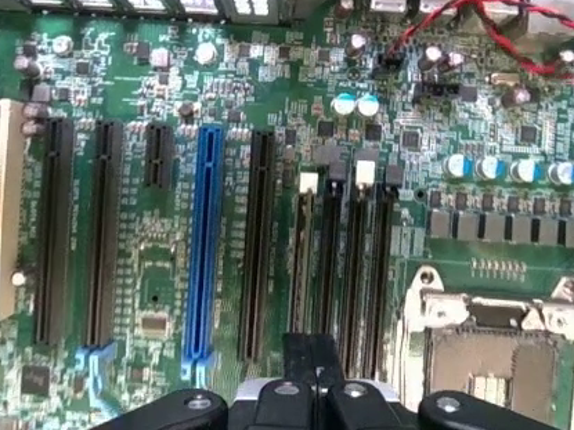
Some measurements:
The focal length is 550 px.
please estimate depth for the surface at (154,64)
Reply in plain English.
Roughly 21.3 cm from the viewpoint.
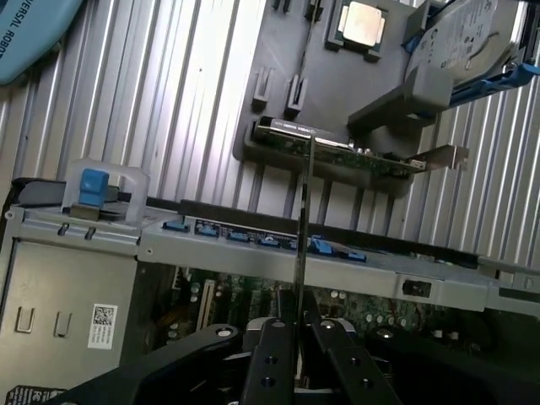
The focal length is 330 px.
please estimate depth for the surface at (250,314)
Reply in plain English.
Roughly 35.2 cm from the viewpoint.
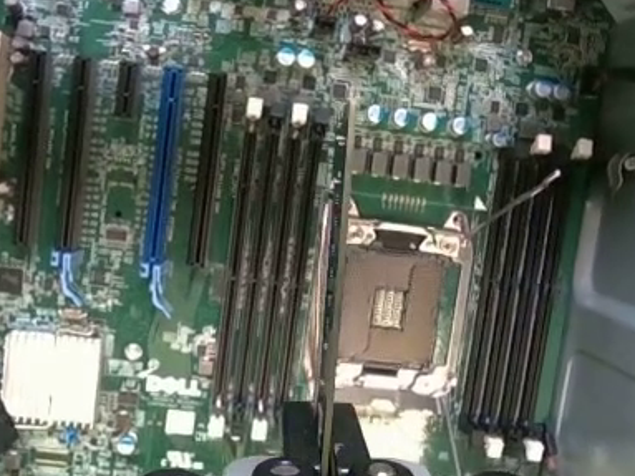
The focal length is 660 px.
please estimate depth for the surface at (48,110)
Reply in plain English.
Roughly 29.3 cm from the viewpoint.
